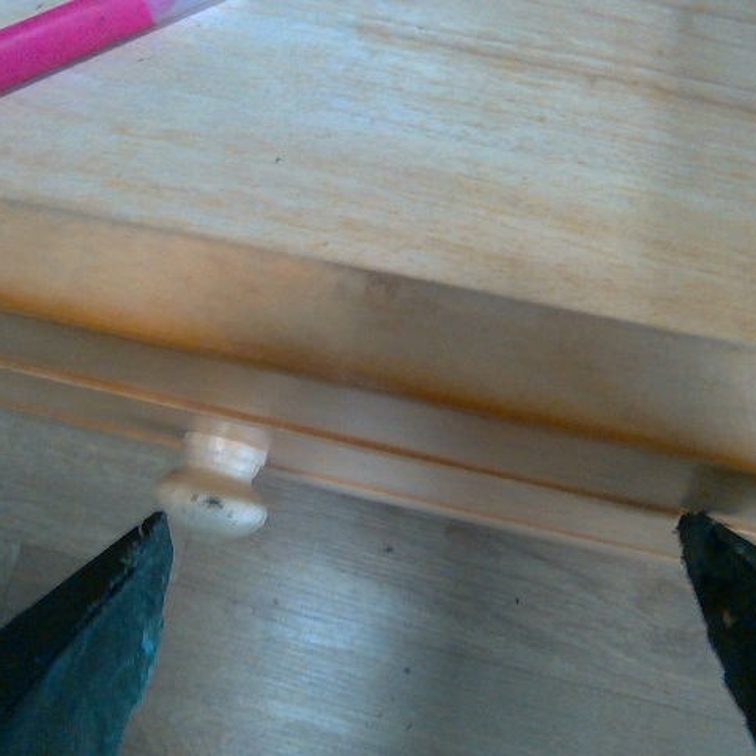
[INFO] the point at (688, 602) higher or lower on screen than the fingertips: Lower
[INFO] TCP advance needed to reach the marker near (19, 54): 5 inches
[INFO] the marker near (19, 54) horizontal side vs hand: Left
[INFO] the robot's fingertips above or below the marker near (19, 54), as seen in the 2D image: Below
